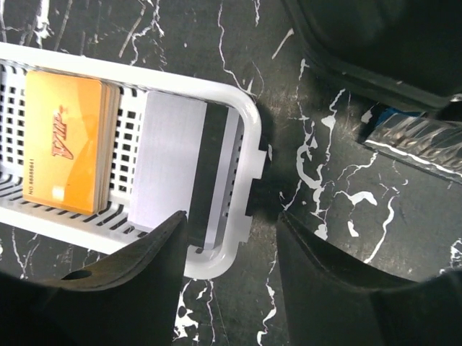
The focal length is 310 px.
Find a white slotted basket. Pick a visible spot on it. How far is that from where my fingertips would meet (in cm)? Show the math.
Where the fingertips would meet: at (231, 216), depth ≈ 14.9 cm
White slotted basket: at (101, 232), depth ≈ 19.0 cm
Ahead = object depth - fingertip depth = 19.0 - 14.9 = 4.1 cm
Right of the fingertips ≈ -7.9 cm
Down from the fingertips ≈ 1.5 cm
Total distance = √(ahead² + right² + down²) = √(4.1² + (-7.9)² + 1.5²) = 9.0 cm
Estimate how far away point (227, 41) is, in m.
0.190
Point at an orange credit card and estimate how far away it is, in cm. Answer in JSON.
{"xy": [63, 96], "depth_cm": 19.3}
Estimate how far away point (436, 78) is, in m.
0.071
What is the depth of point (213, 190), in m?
0.183
